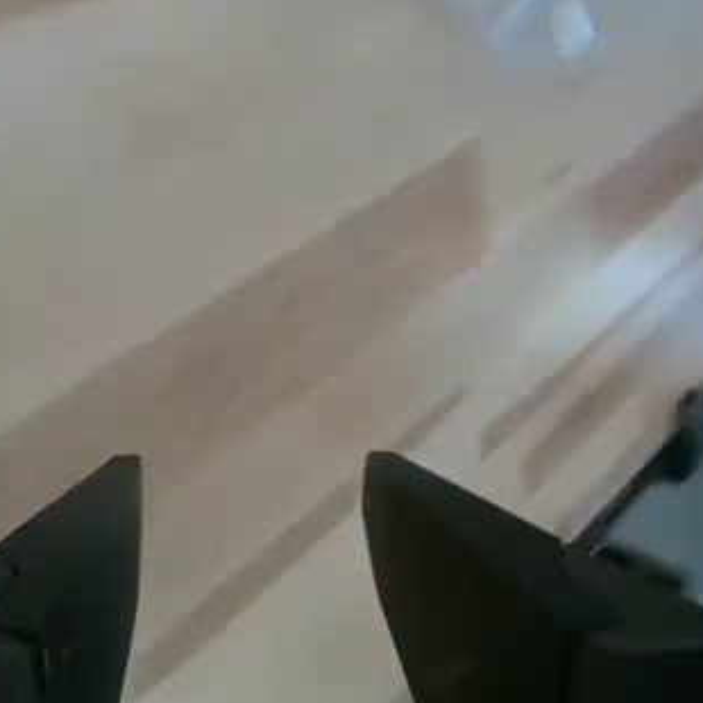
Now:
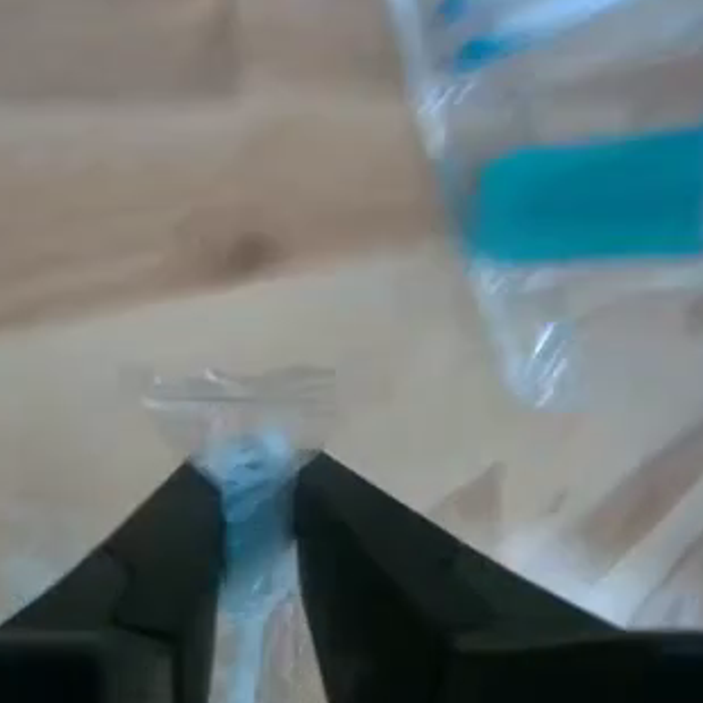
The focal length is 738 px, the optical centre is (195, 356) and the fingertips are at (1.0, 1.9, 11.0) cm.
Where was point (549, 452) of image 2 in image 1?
[546, 121]
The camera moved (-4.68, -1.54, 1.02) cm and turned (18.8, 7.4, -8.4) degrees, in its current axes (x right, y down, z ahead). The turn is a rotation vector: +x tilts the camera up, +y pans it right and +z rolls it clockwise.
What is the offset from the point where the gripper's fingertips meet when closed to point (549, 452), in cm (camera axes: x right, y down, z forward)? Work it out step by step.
Match in image 1: (546, 121)
Lens distortion: small
With the camera's turn undone = (546, 121) rotated by (-18.8, -7.4, 8.4) degrees = (435, 417)
Shift in x = 435 - 549 = -114 px
Pixels from centre = 435 - 195 = 240 px
Depth = (focal length * move right - pixels from centre * move ahead) / shift = (738 * (-4.68) - 240 * 1.02) / (-114) = (-3453.84 - 244.8) / (-114) = -3698.64 / (-114) = 32.4 cm
Right of the camera ≈ 15.8 cm
Down from the camera ≈ 4.3 cm
Offset = (right, down, depth) - fingertips = (15.8, 4.3, 32.4) - (1.0, 1.9, 11.0) = (14.8, 2.4, 21.4) cm
Is that point where the fingertips would close? no
